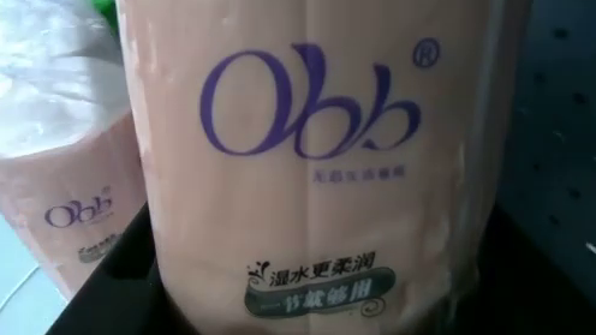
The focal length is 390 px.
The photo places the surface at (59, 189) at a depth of 16 centimetres.
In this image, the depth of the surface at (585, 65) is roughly 22 centimetres.
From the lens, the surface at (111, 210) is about 18 centimetres away.
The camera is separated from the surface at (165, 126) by 6 centimetres.
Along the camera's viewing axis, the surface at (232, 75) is 6 centimetres out.
